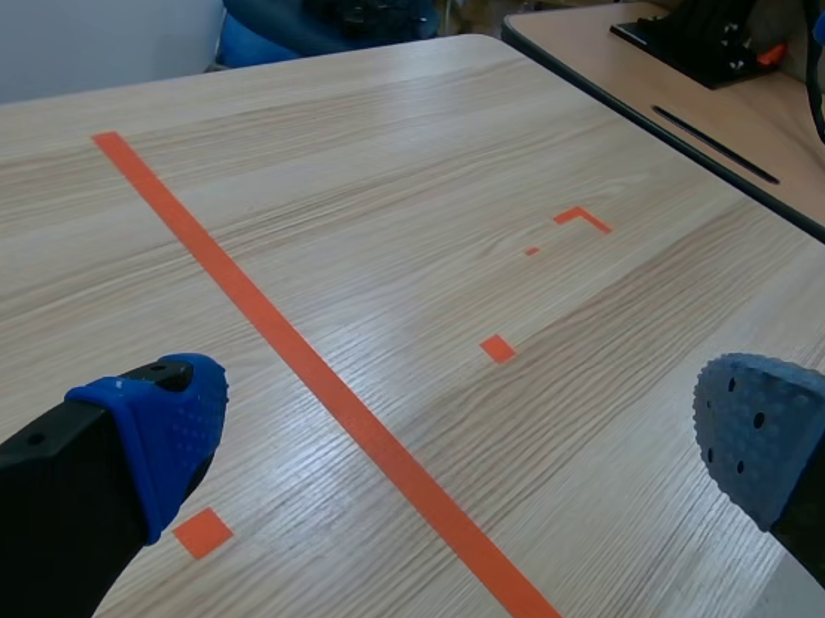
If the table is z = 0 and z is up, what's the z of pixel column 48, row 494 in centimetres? 20 centimeters
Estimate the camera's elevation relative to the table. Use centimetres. 28 centimeters
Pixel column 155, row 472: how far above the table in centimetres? 19 centimeters
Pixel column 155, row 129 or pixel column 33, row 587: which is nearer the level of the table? pixel column 155, row 129
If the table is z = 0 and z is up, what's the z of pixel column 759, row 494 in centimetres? 20 centimeters
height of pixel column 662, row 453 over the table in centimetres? 0 centimeters
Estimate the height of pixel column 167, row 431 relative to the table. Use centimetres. 19 centimeters
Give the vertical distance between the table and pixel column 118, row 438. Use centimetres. 19 centimeters
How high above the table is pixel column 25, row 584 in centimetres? 20 centimeters
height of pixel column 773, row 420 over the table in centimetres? 21 centimeters
